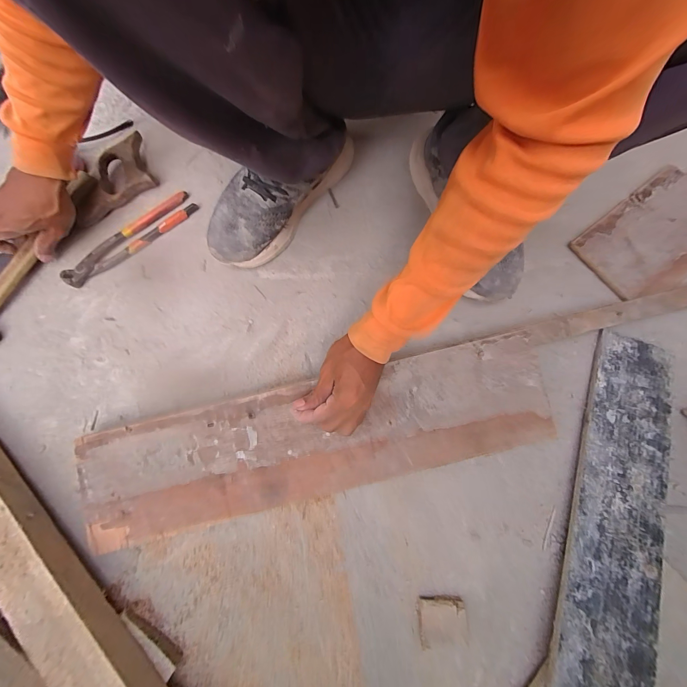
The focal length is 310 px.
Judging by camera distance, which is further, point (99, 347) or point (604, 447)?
point (99, 347)

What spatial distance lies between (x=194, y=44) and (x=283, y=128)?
114 millimetres

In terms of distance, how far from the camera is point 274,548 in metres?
0.389

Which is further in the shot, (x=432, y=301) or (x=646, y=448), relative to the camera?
(x=646, y=448)

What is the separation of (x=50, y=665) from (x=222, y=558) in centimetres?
17.7

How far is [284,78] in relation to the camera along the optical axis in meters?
0.246

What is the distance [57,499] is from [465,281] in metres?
0.556

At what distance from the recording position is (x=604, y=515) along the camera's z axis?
371 millimetres

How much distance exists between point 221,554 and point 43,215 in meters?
0.484

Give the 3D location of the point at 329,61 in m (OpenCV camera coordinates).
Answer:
(-0.014, -0.283, 0.313)

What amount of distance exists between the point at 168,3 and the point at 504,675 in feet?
2.123

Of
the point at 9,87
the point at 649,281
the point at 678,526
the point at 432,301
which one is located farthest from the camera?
the point at 649,281

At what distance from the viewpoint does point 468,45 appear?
298mm

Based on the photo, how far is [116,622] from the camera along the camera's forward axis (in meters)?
0.352

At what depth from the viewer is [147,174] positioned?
47.9cm

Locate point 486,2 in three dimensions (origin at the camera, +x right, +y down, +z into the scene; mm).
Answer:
(96, -228, 209)

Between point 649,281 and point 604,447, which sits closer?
point 604,447

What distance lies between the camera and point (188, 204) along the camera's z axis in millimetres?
493

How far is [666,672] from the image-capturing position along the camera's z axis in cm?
33.3

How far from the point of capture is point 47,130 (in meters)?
0.354

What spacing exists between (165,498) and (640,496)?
579 mm

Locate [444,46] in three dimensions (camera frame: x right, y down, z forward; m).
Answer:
(0.099, -0.289, 0.304)

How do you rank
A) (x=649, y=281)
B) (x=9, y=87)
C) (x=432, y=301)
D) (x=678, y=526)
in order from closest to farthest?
(x=432, y=301) < (x=9, y=87) < (x=678, y=526) < (x=649, y=281)
